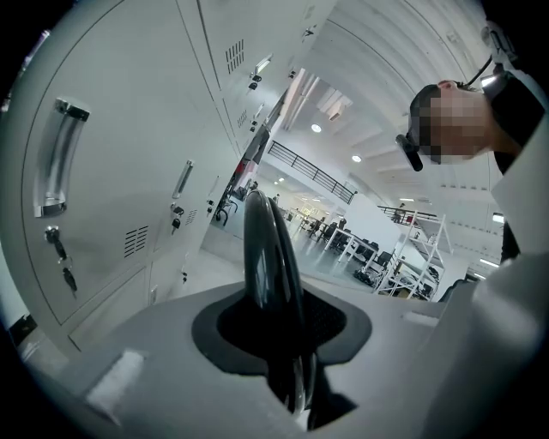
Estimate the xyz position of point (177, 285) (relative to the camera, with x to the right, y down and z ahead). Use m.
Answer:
(-0.562, 0.407, 0.587)

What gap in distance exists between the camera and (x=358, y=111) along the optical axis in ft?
12.385

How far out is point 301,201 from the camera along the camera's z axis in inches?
248.39

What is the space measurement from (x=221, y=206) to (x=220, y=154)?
3.522 ft

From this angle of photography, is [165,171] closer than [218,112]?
Yes

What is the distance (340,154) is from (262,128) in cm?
621.4

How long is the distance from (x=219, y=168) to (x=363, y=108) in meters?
6.053

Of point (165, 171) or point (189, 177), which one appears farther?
point (189, 177)

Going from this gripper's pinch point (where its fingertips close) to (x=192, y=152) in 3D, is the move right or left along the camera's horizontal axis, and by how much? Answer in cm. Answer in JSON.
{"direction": "left", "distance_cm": 20.9}

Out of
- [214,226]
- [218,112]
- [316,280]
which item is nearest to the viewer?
[218,112]

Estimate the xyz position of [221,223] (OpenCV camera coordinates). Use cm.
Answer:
(-63.0, 9.2, 144.5)

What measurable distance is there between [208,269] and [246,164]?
128.0cm

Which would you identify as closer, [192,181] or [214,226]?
[192,181]

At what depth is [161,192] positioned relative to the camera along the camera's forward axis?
222 millimetres

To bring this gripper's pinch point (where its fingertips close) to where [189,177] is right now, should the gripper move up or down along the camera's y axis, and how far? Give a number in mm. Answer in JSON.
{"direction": "up", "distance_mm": 159}

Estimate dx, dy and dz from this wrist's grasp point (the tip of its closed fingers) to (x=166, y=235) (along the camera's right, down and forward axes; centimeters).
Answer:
(-33.0, 0.6, 20.5)

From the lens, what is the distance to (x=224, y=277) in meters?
1.044

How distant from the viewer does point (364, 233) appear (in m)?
5.332

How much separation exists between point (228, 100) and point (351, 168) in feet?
25.081

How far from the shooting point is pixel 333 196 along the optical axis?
6.419 meters

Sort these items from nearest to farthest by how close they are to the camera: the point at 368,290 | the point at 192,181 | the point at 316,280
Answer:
1. the point at 192,181
2. the point at 316,280
3. the point at 368,290

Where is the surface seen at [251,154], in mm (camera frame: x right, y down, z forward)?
(-296, -755, 1506)

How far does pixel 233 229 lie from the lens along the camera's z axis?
1.467 m

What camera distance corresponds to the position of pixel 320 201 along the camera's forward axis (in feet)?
20.770

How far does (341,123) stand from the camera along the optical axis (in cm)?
489.4

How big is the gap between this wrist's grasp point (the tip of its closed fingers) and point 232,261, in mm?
1370

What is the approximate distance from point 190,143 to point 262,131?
1532 mm
